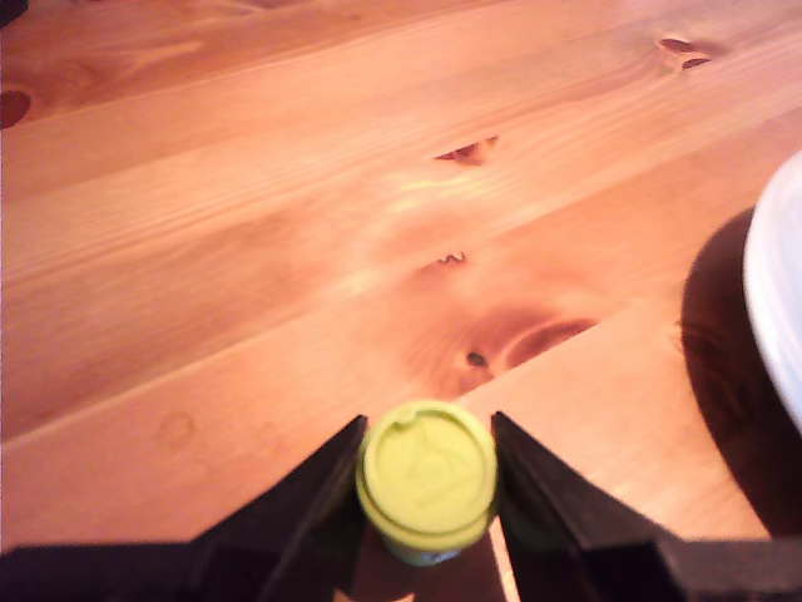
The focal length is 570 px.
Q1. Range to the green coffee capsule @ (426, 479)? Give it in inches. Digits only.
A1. 4.2

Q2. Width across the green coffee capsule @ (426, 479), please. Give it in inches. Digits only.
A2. 1.1

